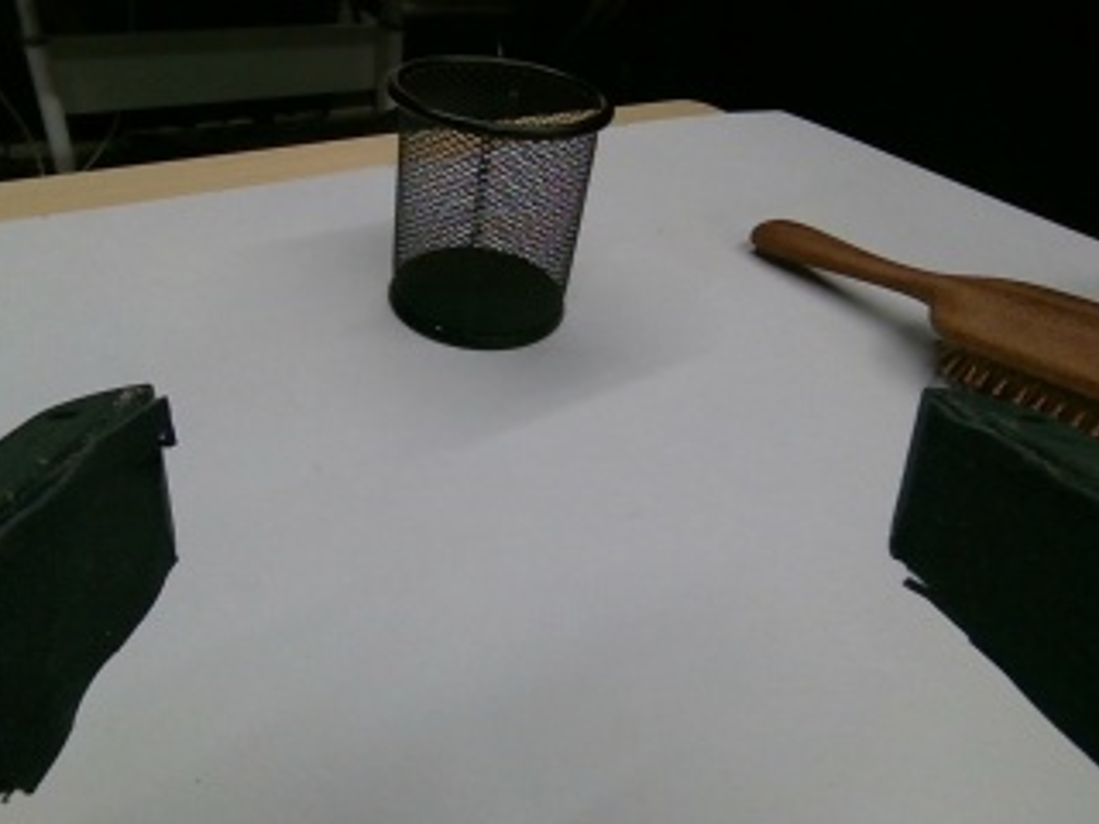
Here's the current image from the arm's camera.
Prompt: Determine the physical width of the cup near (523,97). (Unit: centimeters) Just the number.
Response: 7.6

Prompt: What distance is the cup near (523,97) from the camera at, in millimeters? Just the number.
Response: 317

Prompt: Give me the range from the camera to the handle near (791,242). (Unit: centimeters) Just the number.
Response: 40.8

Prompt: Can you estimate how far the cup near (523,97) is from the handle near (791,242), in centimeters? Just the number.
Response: 18.1

